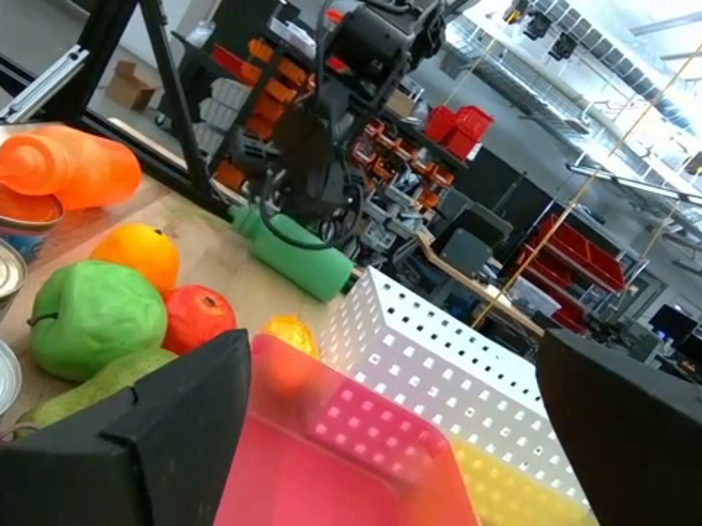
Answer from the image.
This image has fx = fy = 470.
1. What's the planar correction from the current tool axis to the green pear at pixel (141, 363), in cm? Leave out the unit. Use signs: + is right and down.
-12.6, 8.9
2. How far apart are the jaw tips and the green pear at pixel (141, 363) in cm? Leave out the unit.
20.3
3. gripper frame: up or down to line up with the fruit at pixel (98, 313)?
down
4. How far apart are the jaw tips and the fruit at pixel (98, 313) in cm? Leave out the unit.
24.2
